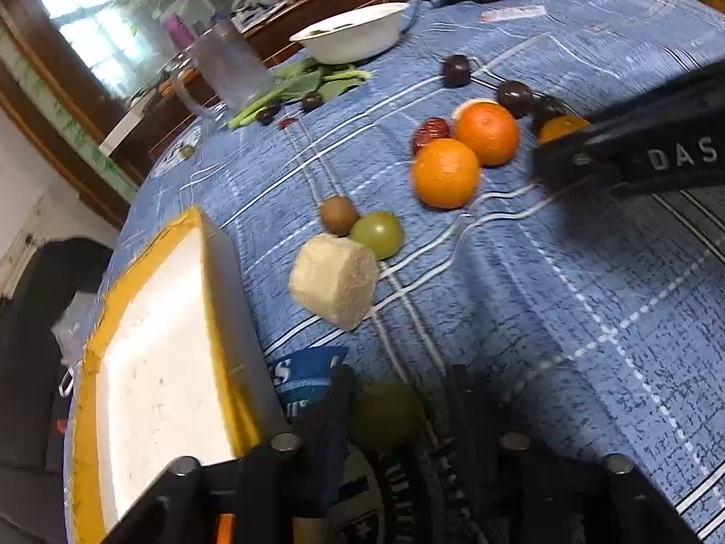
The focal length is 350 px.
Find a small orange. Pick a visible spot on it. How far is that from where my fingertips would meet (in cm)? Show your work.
Where the fingertips would meet: pixel (399, 375), depth ≈ 13.1 cm
Small orange: pixel (444, 169), depth ≈ 15.8 cm
Forward = object depth - fingertip depth = 15.8 - 13.1 = 2.7 cm
Right of the fingertips ≈ 2.1 cm
Down from the fingertips ≈ -8.9 cm
Straight-line distance = sqrt(forward^2 + right^2 + down^2) = sqrt(2.7^2 + 2.1^2 + (-8.9)^2) = 9.5 cm
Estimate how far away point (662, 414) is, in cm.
8.8
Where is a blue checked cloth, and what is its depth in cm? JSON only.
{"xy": [661, 330], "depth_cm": 10.4}
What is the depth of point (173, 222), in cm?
22.0
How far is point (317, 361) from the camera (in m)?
0.158
